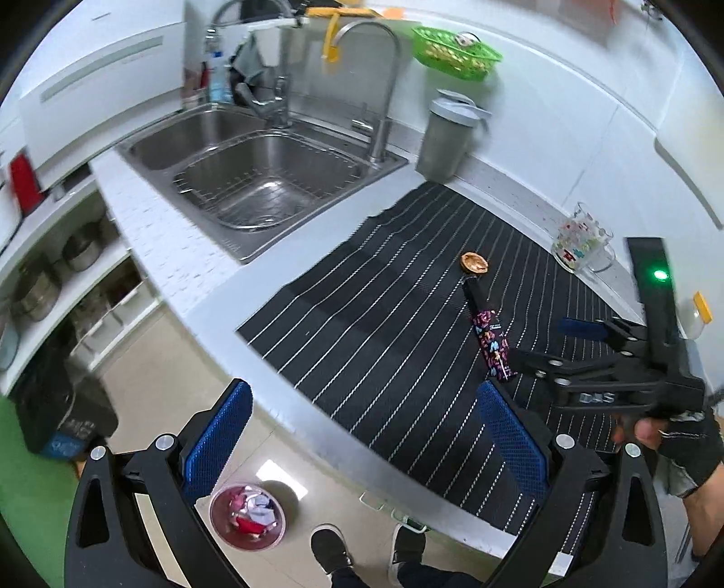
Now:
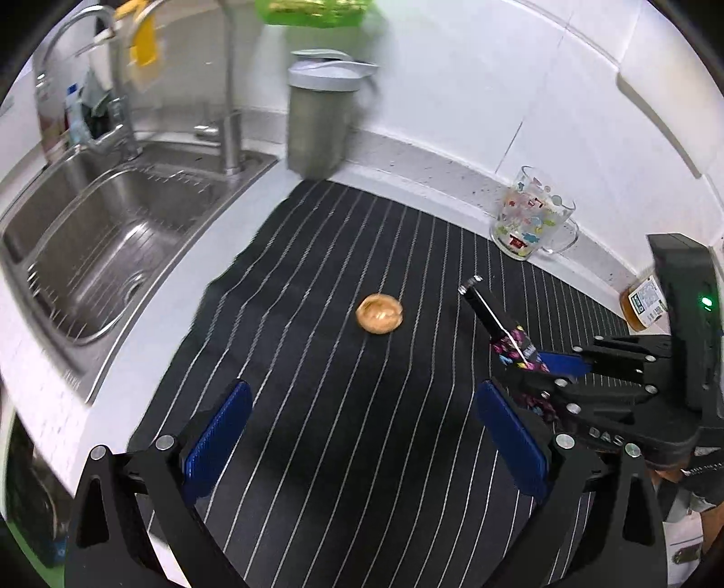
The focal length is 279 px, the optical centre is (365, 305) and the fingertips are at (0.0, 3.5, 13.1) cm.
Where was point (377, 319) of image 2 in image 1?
[472, 267]
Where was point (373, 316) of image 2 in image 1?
[470, 265]
